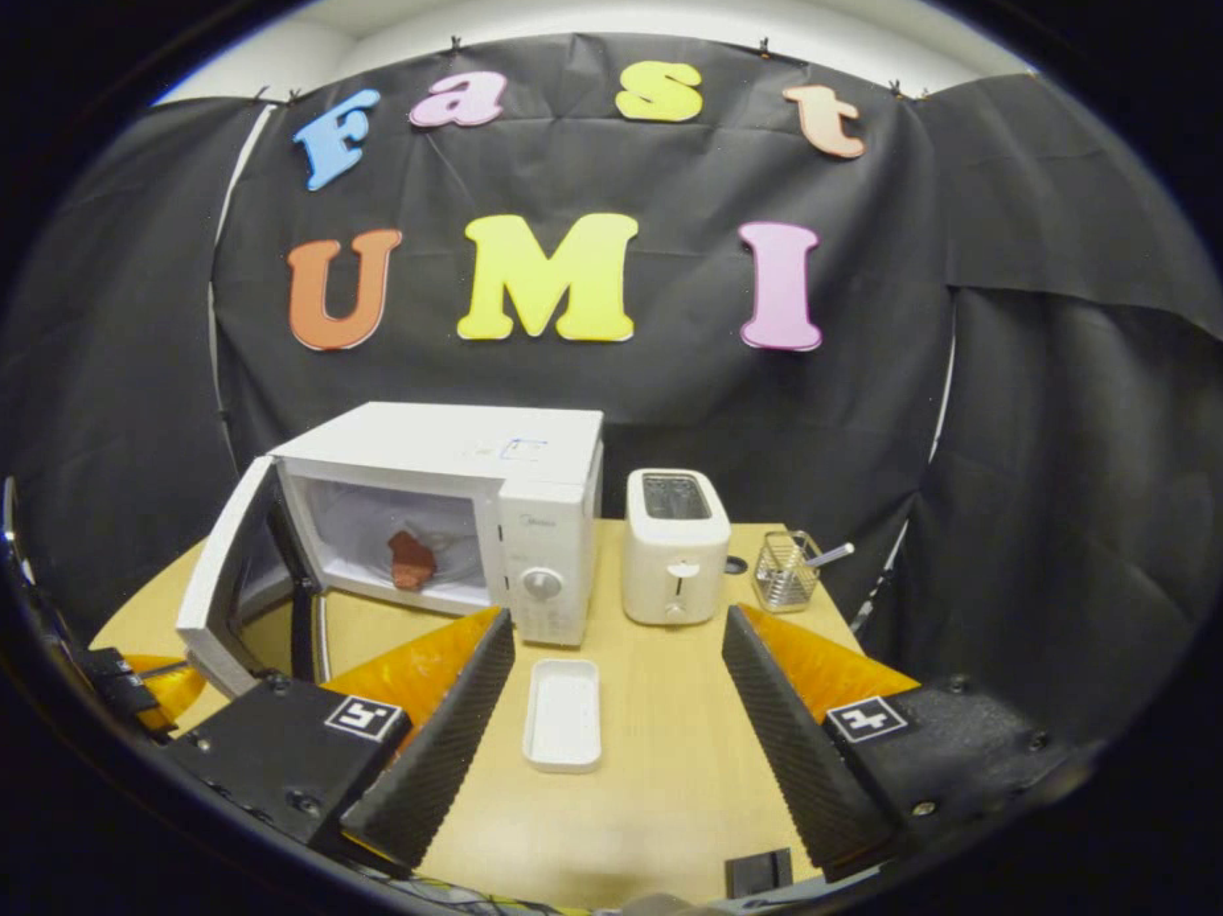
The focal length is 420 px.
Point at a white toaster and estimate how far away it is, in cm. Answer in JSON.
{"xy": [674, 545], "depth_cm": 47.9}
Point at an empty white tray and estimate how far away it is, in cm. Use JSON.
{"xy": [563, 714], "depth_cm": 35.4}
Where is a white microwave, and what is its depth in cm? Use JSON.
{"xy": [536, 520], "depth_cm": 39.1}
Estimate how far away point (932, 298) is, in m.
0.694
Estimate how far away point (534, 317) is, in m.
0.822
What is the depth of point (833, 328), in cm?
75.9
